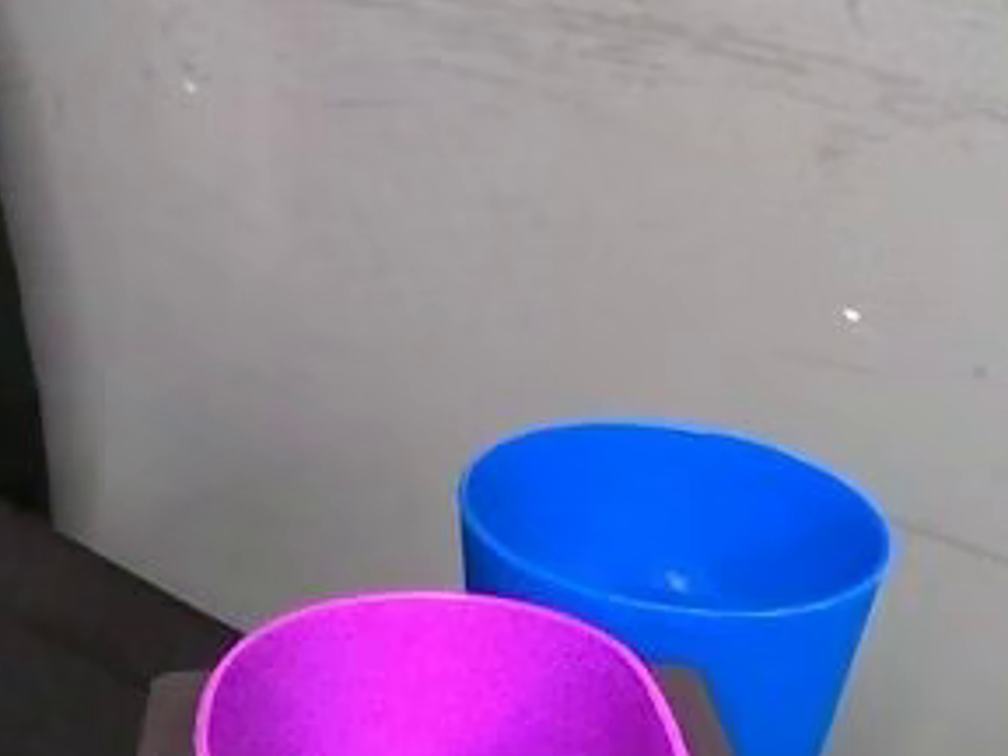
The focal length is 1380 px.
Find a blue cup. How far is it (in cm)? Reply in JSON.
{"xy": [715, 554], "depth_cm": 22.8}
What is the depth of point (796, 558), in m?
0.221
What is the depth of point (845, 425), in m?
0.590
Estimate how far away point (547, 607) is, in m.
0.161
